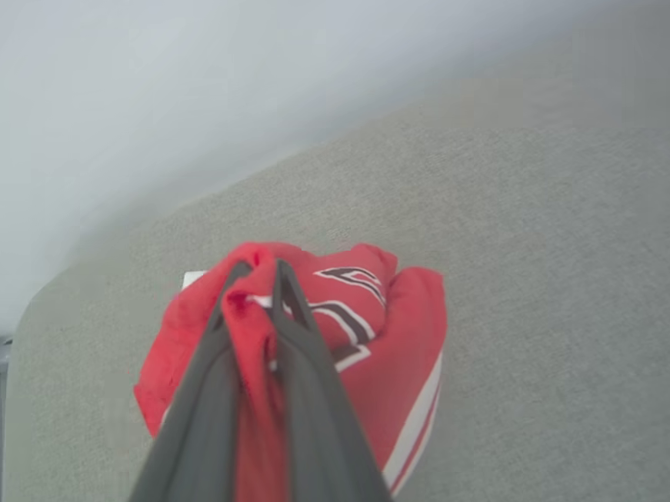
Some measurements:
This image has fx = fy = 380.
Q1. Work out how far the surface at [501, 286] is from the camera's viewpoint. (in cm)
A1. About 28.7 cm.

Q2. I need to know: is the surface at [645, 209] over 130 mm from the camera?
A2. Yes.

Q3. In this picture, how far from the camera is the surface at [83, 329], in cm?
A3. Roughly 32.3 cm.

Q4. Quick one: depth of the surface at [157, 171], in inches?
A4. Around 19.8 in.

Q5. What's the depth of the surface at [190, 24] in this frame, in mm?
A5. Approximately 371 mm.

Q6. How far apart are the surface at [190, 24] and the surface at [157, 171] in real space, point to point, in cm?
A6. Roughly 21.0 cm in a straight line.

